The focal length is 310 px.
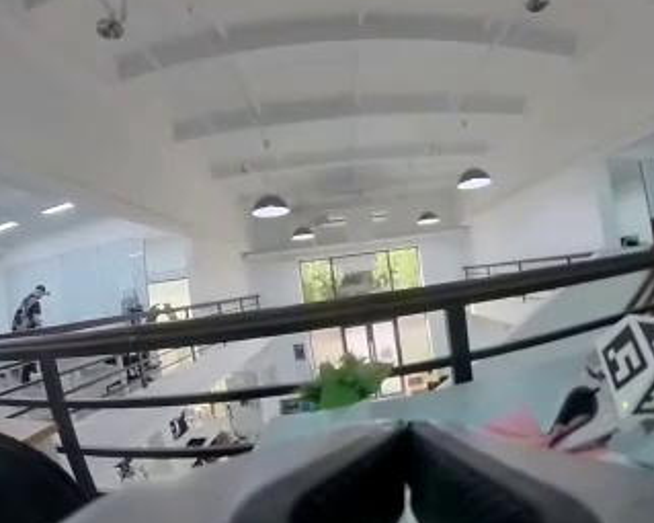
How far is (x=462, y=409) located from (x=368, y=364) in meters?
0.248

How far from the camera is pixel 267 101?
4439mm

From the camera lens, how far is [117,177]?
3.897 metres

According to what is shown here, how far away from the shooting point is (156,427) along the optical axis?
9.368ft

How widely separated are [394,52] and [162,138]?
358.5 cm

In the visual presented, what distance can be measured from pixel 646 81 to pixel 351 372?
4.271 meters

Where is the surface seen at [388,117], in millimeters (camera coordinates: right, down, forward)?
(919, -2336, 4691)

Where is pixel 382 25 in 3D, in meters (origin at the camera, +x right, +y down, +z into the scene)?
(0.507, -2.721, 3.046)

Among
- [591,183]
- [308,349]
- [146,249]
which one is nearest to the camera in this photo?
[591,183]

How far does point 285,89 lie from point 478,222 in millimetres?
4320

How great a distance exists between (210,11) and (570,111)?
474.9 centimetres

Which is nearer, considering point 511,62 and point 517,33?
point 517,33

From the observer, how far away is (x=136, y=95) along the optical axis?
3.719 meters

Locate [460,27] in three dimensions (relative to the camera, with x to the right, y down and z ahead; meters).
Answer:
(1.445, -2.850, 2.971)

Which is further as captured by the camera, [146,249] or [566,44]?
[146,249]

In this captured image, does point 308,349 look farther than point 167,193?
Yes

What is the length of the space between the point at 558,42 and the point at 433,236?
3.947 meters

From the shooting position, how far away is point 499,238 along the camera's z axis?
17.052 feet

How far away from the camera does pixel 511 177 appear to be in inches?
194.81

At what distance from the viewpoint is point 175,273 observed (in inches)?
219.61

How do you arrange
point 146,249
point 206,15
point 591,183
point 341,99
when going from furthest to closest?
point 146,249
point 341,99
point 591,183
point 206,15

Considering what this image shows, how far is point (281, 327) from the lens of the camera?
0.877 metres

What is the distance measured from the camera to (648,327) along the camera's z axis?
186 mm
